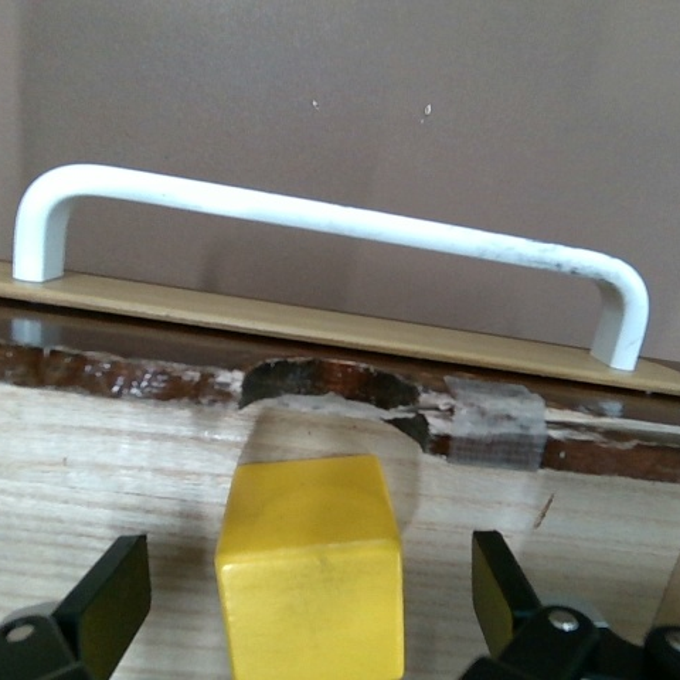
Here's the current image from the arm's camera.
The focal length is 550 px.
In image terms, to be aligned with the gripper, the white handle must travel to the right.
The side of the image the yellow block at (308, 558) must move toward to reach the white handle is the left.
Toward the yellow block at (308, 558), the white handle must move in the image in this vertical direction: down.
